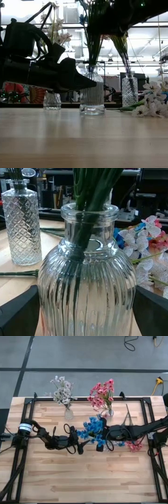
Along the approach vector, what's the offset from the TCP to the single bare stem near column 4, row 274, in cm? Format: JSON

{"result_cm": 14.3}

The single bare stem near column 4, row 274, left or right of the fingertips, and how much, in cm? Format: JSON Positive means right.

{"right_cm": -11.4}

